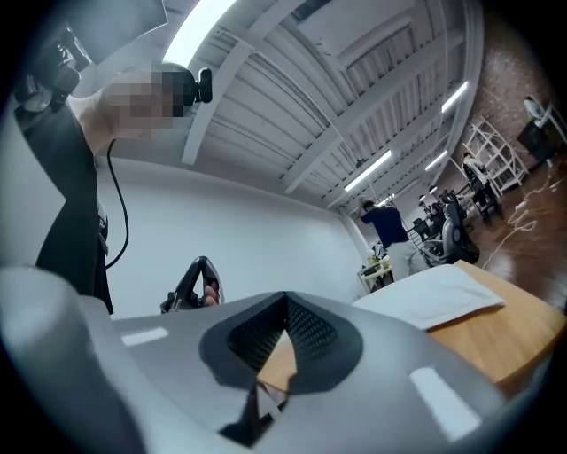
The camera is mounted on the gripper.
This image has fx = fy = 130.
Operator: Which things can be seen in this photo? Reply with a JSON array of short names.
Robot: ["people", "gripper", "white cloth", "wooden table", "office chair", "ceiling lights", "white rack", "brick wall", "cables"]
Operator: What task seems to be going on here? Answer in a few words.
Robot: Possibly handling or folding a cloth
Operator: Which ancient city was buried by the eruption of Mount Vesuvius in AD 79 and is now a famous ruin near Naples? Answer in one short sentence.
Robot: The city was Pompeii.
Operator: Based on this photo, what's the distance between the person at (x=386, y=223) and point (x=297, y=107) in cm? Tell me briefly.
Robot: Roughly 194 centimeters in a straight line.
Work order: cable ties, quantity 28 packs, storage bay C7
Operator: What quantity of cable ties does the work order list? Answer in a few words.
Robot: 28 packs
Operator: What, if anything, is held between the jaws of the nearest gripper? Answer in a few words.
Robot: Nothing that can be seen
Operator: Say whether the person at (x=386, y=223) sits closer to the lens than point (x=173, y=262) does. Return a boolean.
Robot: false
